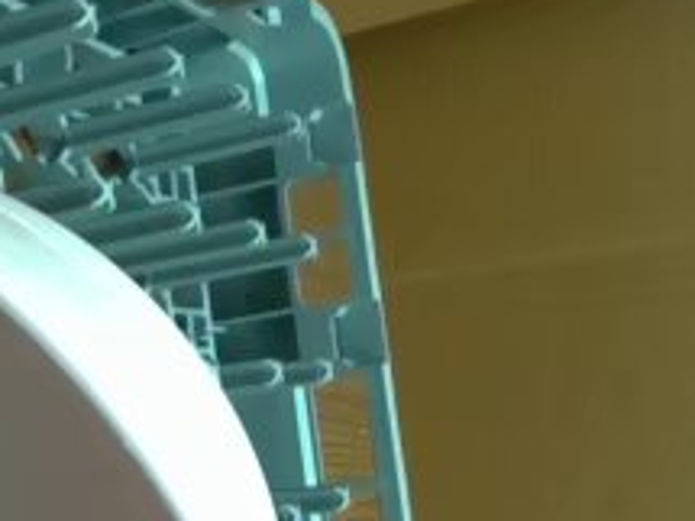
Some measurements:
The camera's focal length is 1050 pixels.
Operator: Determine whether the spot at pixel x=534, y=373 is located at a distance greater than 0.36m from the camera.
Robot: Yes
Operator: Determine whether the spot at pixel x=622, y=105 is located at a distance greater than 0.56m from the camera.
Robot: Yes
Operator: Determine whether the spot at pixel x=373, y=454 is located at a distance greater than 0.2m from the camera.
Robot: Yes
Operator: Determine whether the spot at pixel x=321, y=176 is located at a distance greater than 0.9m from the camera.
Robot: No
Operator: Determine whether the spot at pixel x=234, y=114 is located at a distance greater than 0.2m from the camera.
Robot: Yes
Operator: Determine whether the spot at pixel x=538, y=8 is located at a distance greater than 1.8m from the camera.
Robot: No
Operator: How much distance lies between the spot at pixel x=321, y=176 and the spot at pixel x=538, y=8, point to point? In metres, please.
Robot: 0.311
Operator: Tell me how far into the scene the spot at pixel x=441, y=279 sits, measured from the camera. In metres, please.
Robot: 0.739
